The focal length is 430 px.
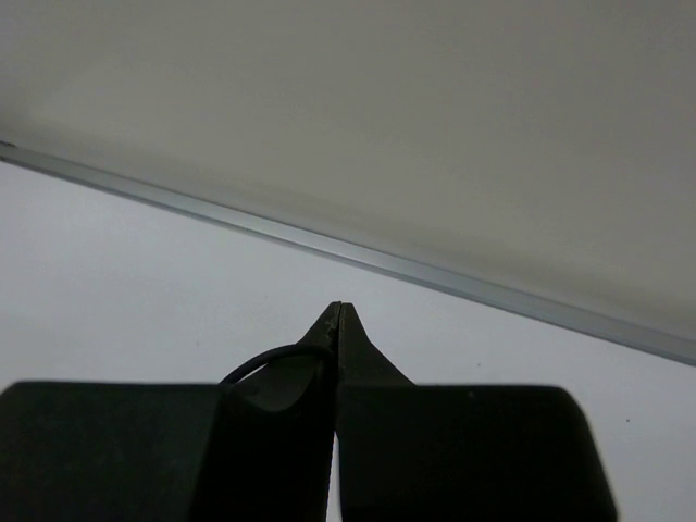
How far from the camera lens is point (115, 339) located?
42.0 cm

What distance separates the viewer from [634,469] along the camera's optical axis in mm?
373

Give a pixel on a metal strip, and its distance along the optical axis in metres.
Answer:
[435,272], 0.484 metres

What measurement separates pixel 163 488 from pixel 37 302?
1.706ft

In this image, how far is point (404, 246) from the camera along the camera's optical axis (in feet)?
1.617

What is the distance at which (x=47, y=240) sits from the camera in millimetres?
483

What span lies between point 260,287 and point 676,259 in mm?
400

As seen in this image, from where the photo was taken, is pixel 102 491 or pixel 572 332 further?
pixel 572 332

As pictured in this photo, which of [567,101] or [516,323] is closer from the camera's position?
[567,101]

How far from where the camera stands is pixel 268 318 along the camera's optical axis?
441 millimetres

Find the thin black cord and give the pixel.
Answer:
[261, 360]

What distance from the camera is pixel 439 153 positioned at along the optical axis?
365 mm

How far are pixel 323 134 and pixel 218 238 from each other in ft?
0.629

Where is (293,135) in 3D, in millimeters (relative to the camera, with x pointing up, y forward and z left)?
(115, 402, 61)

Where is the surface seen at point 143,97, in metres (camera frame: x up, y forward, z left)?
(0.160, 0.422, 0.214)

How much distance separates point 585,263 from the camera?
0.419 metres

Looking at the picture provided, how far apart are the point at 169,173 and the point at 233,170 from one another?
0.102 metres

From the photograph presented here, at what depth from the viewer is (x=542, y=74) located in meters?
0.282

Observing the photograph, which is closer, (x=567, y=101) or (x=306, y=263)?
(x=567, y=101)
